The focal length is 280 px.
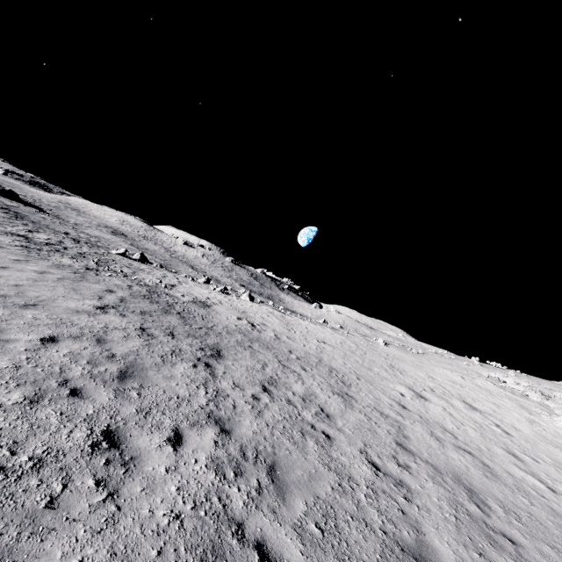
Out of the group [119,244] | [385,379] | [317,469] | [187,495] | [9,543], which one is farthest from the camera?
[119,244]

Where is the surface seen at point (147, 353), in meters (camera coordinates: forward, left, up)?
(8.01, 3.82, -2.06)

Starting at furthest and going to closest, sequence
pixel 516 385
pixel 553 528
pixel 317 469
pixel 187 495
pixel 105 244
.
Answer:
pixel 105 244, pixel 516 385, pixel 553 528, pixel 317 469, pixel 187 495

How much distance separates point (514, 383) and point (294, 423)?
809 inches

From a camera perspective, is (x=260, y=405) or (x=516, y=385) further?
(x=516, y=385)

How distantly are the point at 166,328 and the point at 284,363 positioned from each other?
5.17m

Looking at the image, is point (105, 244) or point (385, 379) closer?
point (385, 379)

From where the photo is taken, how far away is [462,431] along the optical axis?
1138cm

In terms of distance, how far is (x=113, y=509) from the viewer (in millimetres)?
3387

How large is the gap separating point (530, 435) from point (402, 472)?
10.8m

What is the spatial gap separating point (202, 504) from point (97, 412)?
2.43m

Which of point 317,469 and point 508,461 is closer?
point 317,469

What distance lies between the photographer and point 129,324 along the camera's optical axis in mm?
9750

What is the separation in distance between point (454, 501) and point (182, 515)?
634cm

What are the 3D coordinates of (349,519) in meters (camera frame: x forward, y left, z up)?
(4.78, -1.17, -4.05)

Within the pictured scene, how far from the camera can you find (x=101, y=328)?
8398mm

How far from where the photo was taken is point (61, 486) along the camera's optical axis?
3400 millimetres

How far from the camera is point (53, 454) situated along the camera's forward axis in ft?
12.3

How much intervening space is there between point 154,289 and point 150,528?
54.9ft

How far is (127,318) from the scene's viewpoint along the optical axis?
10344 millimetres

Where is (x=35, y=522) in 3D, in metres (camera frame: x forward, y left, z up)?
(2.93, 2.56, -2.52)

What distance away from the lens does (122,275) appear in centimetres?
1961

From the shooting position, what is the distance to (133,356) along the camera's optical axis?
7496 millimetres
